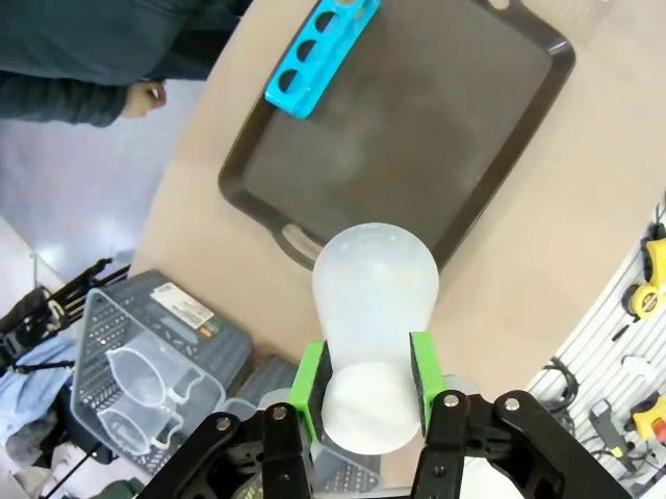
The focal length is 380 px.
What's the spatial distance between the blue rack at (x=312, y=57) and the spot at pixel (x=225, y=143)? ~16.9 centimetres.
Where along the depth axis is the blue rack at (x=312, y=57), counting from the camera? ~35.6 centimetres.
So how much further back is the spot at pixel (x=153, y=131) than the spot at pixel (x=225, y=143), then? ~95.6 centimetres.
which one is more distant the spot at pixel (x=193, y=395) or the spot at pixel (x=256, y=177) The spot at pixel (x=193, y=395).
what is distance between the spot at pixel (x=81, y=95) and the spot at pixel (x=153, y=131) ~107.0 centimetres.
What's farther from the viewpoint: the spot at pixel (x=81, y=95) or the spot at pixel (x=613, y=83)? The spot at pixel (x=81, y=95).
Can you tell how far the spot at pixel (x=570, y=233) is from the camera? ~41.3 centimetres.
